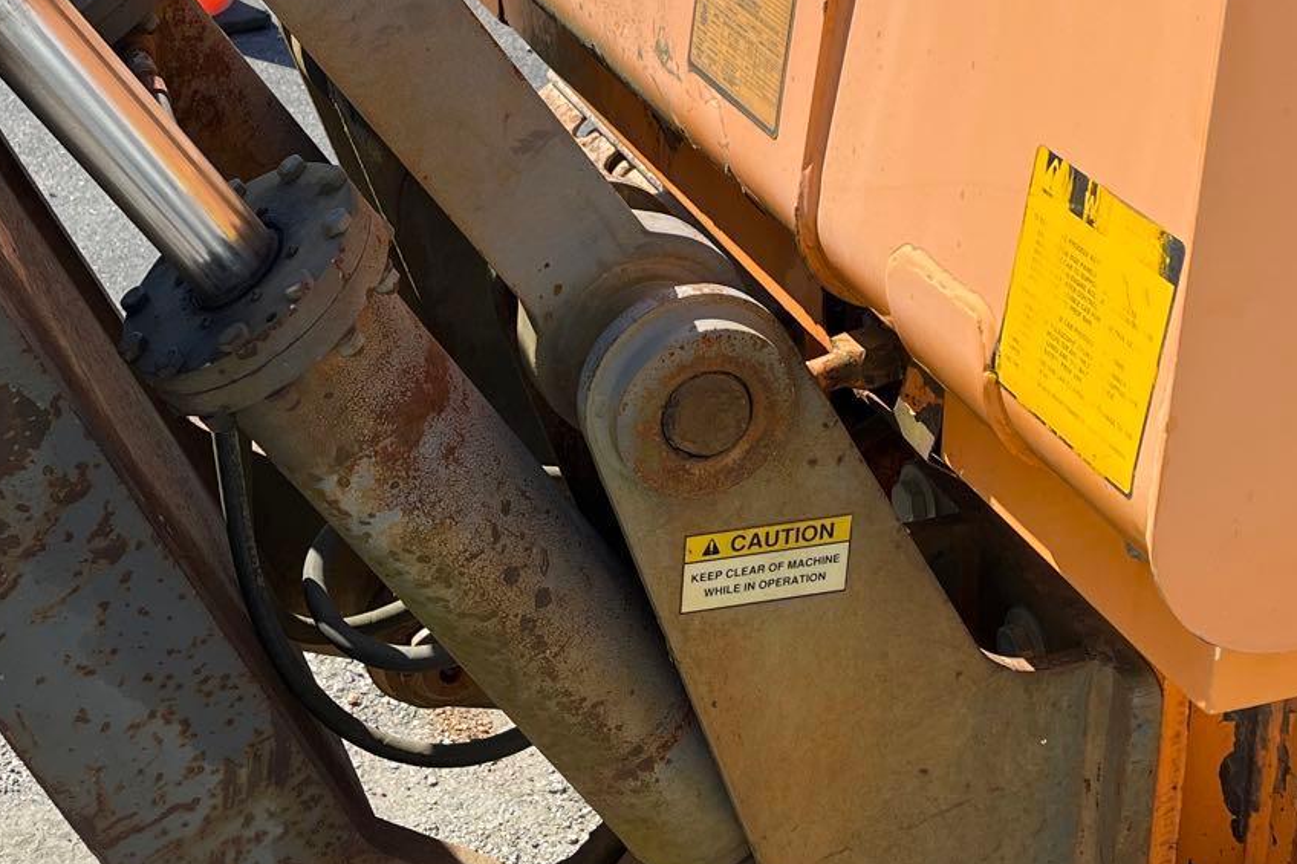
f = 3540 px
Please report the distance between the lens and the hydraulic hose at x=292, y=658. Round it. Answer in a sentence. The camera is separated from the hydraulic hose at x=292, y=658 by 219 cm.
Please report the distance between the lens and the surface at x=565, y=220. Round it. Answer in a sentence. The camera is separated from the surface at x=565, y=220 by 207 cm.
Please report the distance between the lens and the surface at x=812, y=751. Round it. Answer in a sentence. The camera is separated from the surface at x=812, y=751 by 217 cm.
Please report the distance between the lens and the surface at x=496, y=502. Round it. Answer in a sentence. The camera is separated from the surface at x=496, y=502 by 209 cm.
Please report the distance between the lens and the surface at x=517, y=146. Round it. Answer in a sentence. The camera is separated from the surface at x=517, y=146 by 204 cm.
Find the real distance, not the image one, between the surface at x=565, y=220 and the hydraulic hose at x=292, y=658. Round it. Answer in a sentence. The 3D distance between the surface at x=565, y=220 and the hydraulic hose at x=292, y=658 comes to 34 cm.
